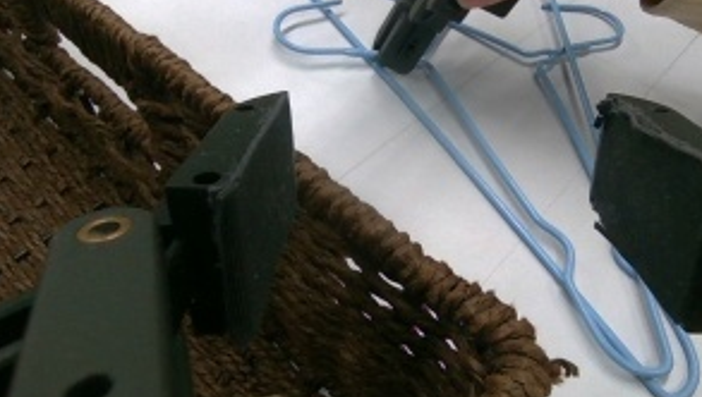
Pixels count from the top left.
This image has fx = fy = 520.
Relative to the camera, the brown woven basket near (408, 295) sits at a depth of 12.2 cm.
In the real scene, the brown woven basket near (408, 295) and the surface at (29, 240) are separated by 19.7 cm, point to point.
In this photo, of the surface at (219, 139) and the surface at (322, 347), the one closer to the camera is the surface at (219, 139).
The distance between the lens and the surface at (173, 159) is 18.9 cm.
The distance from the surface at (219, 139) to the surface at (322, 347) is 10.5 cm.
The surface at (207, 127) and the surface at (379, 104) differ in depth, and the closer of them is the surface at (207, 127).
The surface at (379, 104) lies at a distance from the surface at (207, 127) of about 17.4 cm.
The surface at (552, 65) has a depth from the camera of 34.1 cm.
